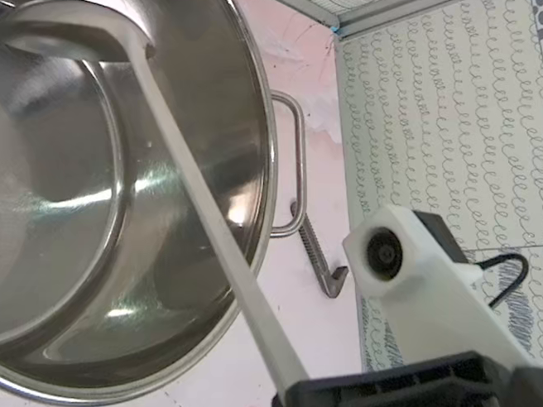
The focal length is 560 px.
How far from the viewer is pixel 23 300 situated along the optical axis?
16.28 inches

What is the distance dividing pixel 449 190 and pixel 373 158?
4.96 inches

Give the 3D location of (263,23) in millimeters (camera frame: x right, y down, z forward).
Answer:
(-12, -218, 687)

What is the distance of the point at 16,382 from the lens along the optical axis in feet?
0.78

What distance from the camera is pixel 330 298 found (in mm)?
730

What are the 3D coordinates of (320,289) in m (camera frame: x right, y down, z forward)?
(0.057, 0.091, 0.716)

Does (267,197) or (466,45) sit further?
(466,45)

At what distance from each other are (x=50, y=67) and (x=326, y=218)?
415 mm

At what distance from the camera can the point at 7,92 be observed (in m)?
0.41

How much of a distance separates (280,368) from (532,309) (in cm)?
62.7

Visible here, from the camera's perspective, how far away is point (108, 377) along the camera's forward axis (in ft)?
0.95

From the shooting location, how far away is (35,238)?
1.391 ft

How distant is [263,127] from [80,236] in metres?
0.18

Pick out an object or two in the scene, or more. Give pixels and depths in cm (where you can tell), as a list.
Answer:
- ladle (201,189)
- stockpot (216,33): 38.8 cm

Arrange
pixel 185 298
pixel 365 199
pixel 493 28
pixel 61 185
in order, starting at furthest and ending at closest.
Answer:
pixel 365 199 → pixel 493 28 → pixel 61 185 → pixel 185 298

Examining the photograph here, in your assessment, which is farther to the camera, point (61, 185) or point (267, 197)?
point (61, 185)

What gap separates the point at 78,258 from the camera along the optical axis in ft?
1.48

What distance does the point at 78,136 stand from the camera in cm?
45.7
